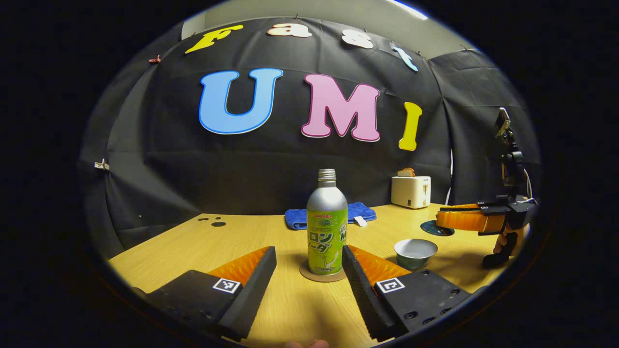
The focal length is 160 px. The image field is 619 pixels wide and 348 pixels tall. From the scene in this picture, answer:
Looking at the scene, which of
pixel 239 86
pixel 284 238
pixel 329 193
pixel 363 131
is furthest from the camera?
pixel 363 131

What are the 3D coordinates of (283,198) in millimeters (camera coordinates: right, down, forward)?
(-100, 96, 575)

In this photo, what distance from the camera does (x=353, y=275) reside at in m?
0.091

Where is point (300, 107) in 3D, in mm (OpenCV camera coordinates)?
(-36, -297, 531)

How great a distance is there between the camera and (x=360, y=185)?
0.659 m

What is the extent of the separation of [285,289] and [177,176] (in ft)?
1.993

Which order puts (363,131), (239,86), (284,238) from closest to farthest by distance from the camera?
1. (284,238)
2. (239,86)
3. (363,131)

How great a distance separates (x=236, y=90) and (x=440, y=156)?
118.4 cm

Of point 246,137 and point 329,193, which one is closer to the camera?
point 329,193

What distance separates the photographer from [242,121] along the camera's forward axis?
1.582ft

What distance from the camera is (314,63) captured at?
0.506 m

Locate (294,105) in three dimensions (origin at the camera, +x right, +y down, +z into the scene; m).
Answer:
(-0.057, -0.301, 0.525)

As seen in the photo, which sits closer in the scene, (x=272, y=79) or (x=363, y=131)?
(x=272, y=79)

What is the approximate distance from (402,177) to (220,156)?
831 millimetres

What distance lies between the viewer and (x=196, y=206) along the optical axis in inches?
19.74

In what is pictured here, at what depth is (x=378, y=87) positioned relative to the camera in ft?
2.003

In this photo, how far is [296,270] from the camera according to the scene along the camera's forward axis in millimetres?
227

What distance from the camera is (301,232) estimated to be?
40.9cm

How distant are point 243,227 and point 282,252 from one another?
0.198m

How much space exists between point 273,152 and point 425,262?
55.2cm

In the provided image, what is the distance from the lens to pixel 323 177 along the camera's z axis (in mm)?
226

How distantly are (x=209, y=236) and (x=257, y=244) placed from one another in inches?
6.01

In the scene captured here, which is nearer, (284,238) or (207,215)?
(284,238)
